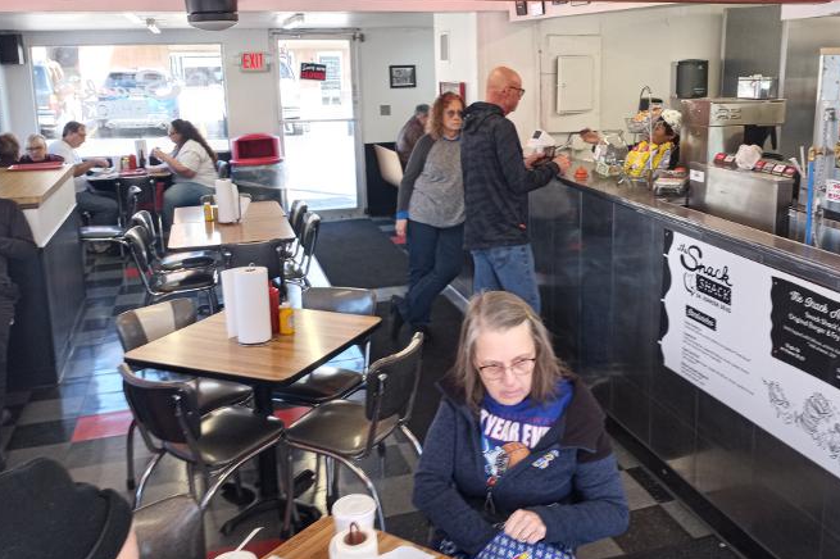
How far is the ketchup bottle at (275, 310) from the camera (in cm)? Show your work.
Edge pixels: (274, 282), (276, 334)
Physical span: about 22.5 cm
Apparent span = sqrt((276 - 274)^2 + (334 - 282)^2) = 52 px
Focal length: about 870 px
Distance = focal length * physical span / apparent span = 870 * 22.5 / 52 = 376.4 cm
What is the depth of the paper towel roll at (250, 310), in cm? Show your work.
Edge pixels: (249, 266), (254, 345)
Physical span: about 32.6 cm
Apparent span = sqrt((254 - 249)^2 + (345 - 266)^2) = 79 px
Distance = focal length * physical span / apparent span = 870 * 32.6 / 79 = 359.0 cm
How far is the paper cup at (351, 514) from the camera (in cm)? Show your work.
Edge pixels: (331, 512), (376, 512)
Physical span: about 9.5 cm
Apparent span = 376 - 331 = 45 px
Distance = focal length * physical span / apparent span = 870 * 9.5 / 45 = 183.7 cm
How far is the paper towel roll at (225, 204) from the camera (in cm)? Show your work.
Edge pixels: (225, 178), (229, 224)
Physical span: about 32.8 cm
Apparent span = sqrt((229 - 225)^2 + (224 - 178)^2) = 46 px
Distance = focal length * physical span / apparent span = 870 * 32.8 / 46 = 620.3 cm
